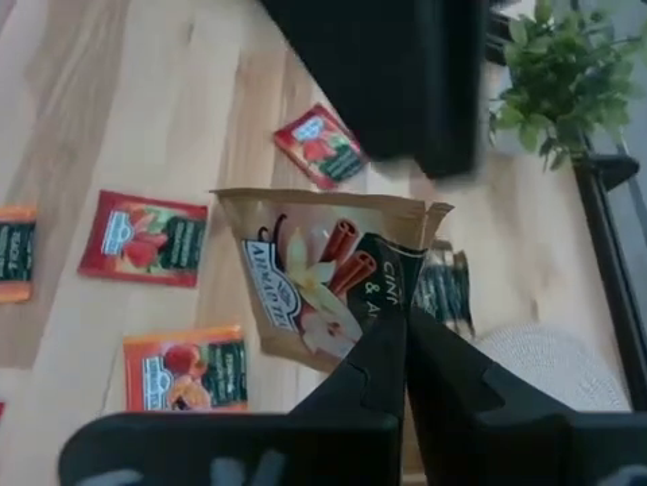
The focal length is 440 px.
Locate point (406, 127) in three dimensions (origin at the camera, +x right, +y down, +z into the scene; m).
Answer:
(0.014, -0.019, 0.072)

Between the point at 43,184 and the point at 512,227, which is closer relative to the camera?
the point at 43,184

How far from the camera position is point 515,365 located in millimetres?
361

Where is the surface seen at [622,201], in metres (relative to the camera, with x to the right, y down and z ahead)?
(1.333, -0.184, 1.835)

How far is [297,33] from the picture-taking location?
73 mm

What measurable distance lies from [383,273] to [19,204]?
297mm

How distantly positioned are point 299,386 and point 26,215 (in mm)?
219

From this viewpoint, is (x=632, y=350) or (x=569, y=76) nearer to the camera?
(x=569, y=76)

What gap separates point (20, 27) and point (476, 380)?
17.56 inches

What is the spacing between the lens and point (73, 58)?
0.370m

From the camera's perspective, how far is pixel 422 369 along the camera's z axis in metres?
0.082

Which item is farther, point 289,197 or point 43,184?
point 43,184

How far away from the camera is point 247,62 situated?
1.386 feet

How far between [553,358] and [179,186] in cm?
35.0

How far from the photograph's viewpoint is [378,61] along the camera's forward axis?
2.73 inches

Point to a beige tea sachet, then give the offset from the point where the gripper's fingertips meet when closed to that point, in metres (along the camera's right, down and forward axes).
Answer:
[326,276], offset (-0.019, -0.010, 0.022)

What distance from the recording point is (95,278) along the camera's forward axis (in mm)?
306

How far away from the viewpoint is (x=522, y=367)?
36.2 cm
